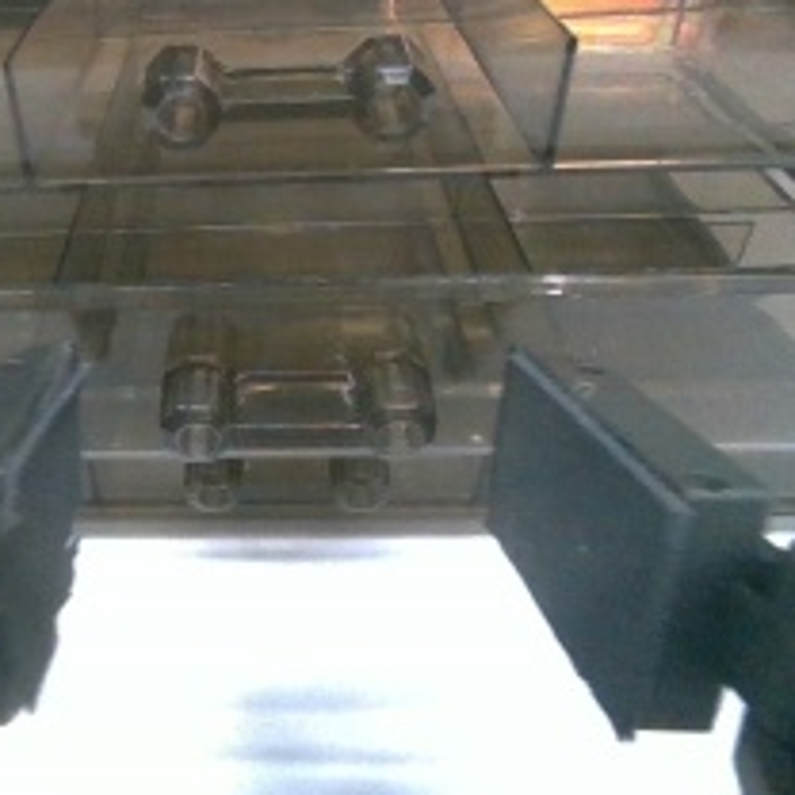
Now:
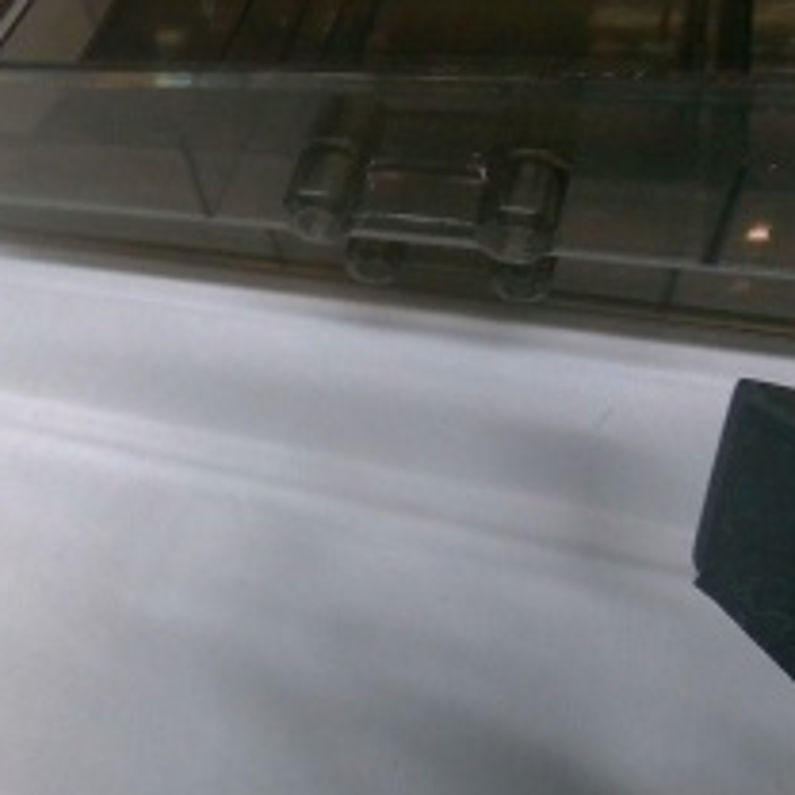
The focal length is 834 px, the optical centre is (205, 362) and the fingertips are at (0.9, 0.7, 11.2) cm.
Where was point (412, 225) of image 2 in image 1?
[294, 434]
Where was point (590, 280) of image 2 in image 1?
[420, 484]
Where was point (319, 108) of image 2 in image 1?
[173, 329]
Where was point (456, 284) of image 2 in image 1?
[295, 503]
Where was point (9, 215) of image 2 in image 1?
out of view
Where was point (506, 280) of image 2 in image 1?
[347, 492]
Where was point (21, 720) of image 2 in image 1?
out of view
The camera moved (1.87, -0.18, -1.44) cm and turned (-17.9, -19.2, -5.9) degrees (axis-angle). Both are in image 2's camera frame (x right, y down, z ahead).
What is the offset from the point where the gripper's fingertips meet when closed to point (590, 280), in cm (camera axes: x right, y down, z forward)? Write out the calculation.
In image 1: (420, 484)
Lens distortion: small
Without the rotation = (420, 484) rotated by (17.9, 19.2, 5.9) degrees = (759, 259)
Disparity in x = 759 - 590 = 169 px
Pixels from centre = 759 - 205 = 554 px
Depth = (focal length · move right - pixels from centre · move ahead) / disparity = (834 · 1.87 - 554 · (-1.44)) / 169 = (1559.58 - (-797.76)) / 169 = 2357.34 / 169 = 13.9 cm
Right of the camera = (x - centre x) · depth / focal length = (590 - 205) · 13.9 / 834 = 6.4 cm
Down from the camera = (y - centre y) · depth / focal length = (280 - 362) · 13.9 / 834 = -1.4 cm
Offset = (right, down, depth) - fingertips = (6.4, -1.4, 13.9) - (0.9, 0.7, 11.2) = (5.5, -2.1, 2.7) cm
Would closing now pinch that exact spot? no
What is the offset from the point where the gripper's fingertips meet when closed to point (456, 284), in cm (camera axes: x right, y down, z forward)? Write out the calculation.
In image 1: (295, 503)
Lens distortion: small
Without the rotation = (295, 503) rotated by (17.9, 19.2, 5.9) degrees = (598, 264)
Disparity in x = 598 - 456 = 142 px
Pixels from centre = 598 - 205 = 393 px
Depth = (focal length · move right - pixels from centre · move ahead) / disparity = (834 · 1.87 - 393 · (-1.44)) / 142 = (1559.58 - (-565.92)) / 142 = 2125.5 / 142 = 15.0 cm
Right of the camera = (x - centre x) · depth / focal length = (456 - 205) · 15.0 / 834 = 4.5 cm
Down from the camera = (y - centre y) · depth / focal length = (284 - 362) · 15.0 / 834 = -1.4 cm
Offset = (right, down, depth) - fingertips = (4.5, -1.4, 15.0) - (0.9, 0.7, 11.2) = (3.6, -2.1, 3.8) cm
Would closing now pinch that exact spot? no
